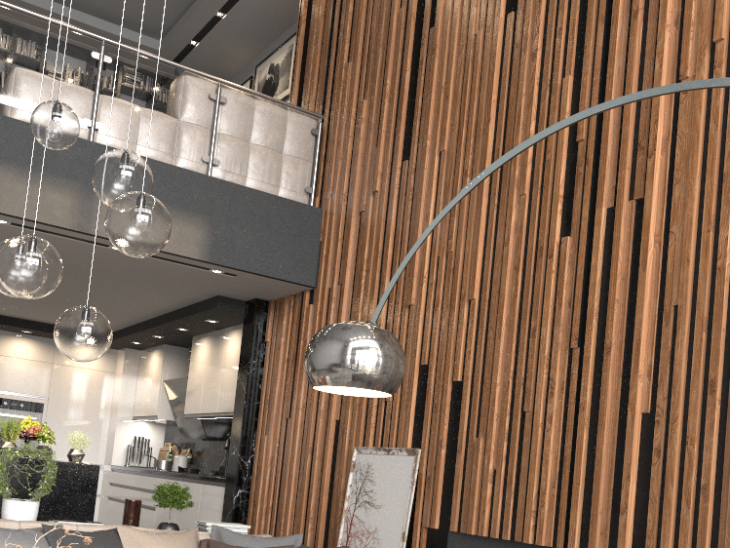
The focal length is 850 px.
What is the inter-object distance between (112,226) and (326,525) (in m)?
3.21

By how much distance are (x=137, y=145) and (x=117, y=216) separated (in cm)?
306

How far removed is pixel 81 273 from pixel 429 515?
3.62 meters

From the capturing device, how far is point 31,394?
9.71 metres

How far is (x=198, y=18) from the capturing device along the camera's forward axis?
9232mm

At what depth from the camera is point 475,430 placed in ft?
15.0

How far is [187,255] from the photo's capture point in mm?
5969

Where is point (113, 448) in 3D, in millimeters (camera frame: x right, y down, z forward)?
(-2957, 2021, 9796)

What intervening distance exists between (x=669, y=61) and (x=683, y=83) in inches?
72.1

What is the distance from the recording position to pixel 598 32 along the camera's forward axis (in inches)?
175

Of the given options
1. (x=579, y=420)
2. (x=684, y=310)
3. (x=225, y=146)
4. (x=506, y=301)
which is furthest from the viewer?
(x=225, y=146)

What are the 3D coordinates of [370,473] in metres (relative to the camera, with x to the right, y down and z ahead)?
(0.04, 1.24, 5.24)

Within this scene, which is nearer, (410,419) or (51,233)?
(410,419)

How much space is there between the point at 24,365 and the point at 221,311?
3.73 meters

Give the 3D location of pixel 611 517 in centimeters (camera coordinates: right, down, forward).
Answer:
(109, 106, 366)

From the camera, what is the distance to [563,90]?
4.58m

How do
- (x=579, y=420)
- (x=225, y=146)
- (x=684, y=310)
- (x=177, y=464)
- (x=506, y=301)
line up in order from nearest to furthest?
(x=684, y=310) → (x=579, y=420) → (x=506, y=301) → (x=225, y=146) → (x=177, y=464)

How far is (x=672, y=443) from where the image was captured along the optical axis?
3.46m

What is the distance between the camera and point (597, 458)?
3763 mm

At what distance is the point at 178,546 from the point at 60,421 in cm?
552

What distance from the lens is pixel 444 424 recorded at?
15.7 ft

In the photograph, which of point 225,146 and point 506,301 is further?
point 225,146
